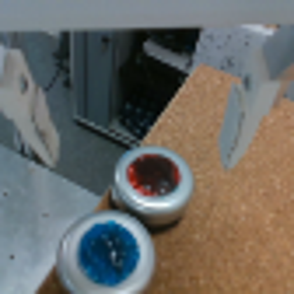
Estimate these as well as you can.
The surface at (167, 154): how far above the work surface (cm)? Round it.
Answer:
The surface at (167, 154) is 4 centimetres above the work surface.
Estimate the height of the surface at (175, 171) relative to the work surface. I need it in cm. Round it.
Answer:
Measured up from the work surface, the surface at (175, 171) is at 4 centimetres.
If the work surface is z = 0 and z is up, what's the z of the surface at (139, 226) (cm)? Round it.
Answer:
Measured up from the work surface, the surface at (139, 226) is at 4 centimetres.
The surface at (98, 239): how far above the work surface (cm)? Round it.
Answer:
Relative to the work surface, the height of the surface at (98, 239) is 4 centimetres.
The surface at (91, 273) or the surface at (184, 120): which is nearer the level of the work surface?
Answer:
Of the surface at (91, 273) and the surface at (184, 120), the surface at (184, 120) is lower.
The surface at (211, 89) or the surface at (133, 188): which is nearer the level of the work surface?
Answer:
Of the surface at (211, 89) and the surface at (133, 188), the surface at (211, 89) is lower.
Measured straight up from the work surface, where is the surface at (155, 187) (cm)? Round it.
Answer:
Measured up from the work surface, the surface at (155, 187) is at 4 centimetres.
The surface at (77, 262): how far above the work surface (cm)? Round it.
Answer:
Measured up from the work surface, the surface at (77, 262) is at 4 centimetres.
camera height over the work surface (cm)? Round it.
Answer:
The camera is 28 centimetres above the work surface.
